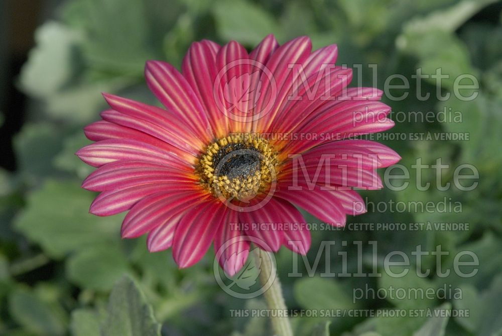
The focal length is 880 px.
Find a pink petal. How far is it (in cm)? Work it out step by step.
Position in the image: (131, 154)
Edges: (79, 150), (189, 161)
Size in the image = √((189 − 79)² + (161 − 150)²) = 111 px
True size ≈ 2.5 cm
Distance = focal length × true size / size in the image = 880 × 2.5 / 111 = 19.8 cm
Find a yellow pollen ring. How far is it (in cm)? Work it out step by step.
Position in the image: (237, 166)
Edges: (196, 173), (276, 159)
Size in the image = √((276 − 196)² + (173 − 159)²) = 81 px
True size ≈ 2.1 cm
Distance = focal length × true size / size in the image = 880 × 2.1 / 81 = 22.8 cm
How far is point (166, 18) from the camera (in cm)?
33.1
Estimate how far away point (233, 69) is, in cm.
21.1
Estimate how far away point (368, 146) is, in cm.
19.0
